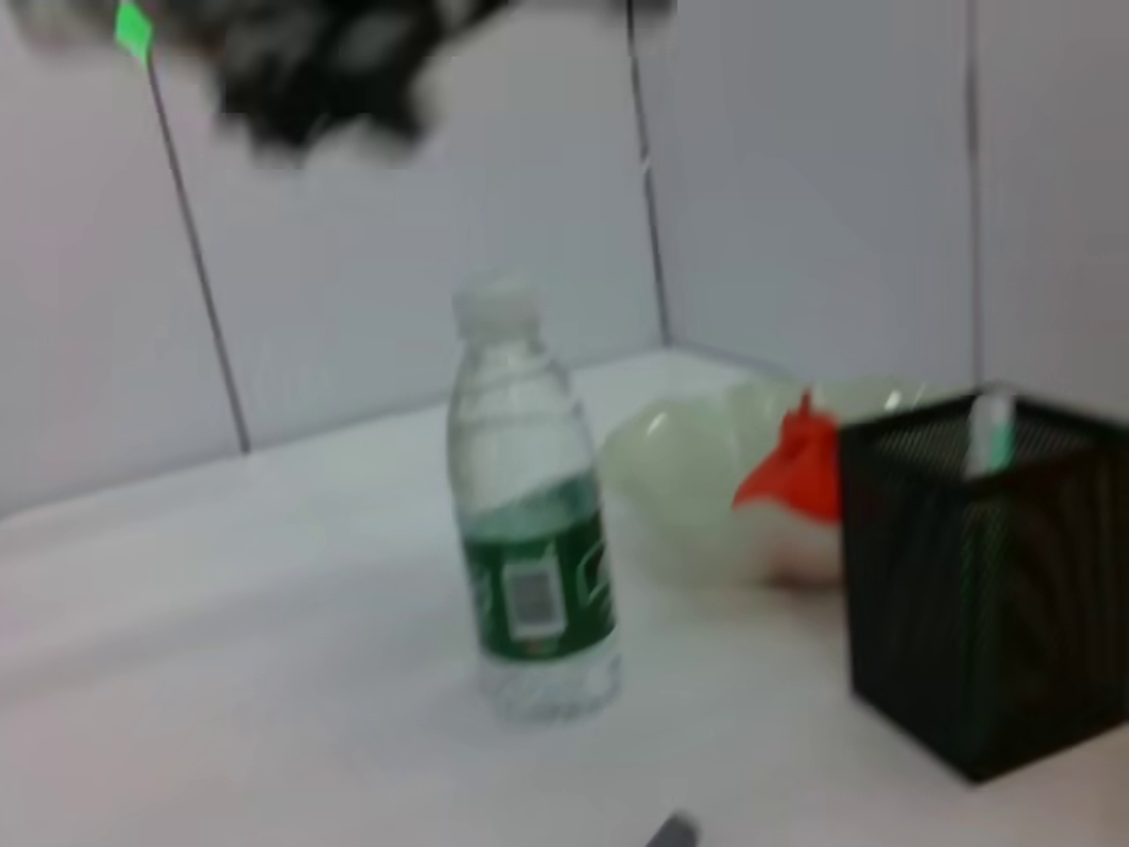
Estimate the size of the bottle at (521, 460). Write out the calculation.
True size ≈ 17.7 cm
Opposite edges: (494, 280), (560, 718)
Apparent size = sqrt((560 - 494)^2 + (718 - 280)^2) = 443 px
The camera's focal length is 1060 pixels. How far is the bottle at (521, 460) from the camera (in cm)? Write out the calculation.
Depth = focal length * true size / apparent size = 1060 * 17.7 / 443 = 42.4 cm
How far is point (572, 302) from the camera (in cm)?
98.8
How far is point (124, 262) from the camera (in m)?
0.825
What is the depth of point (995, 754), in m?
0.360
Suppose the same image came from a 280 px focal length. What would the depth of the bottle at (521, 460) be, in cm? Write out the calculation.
Depth = focal length * true size / apparent size = 280 * 17.7 / 443 = 11.2 cm
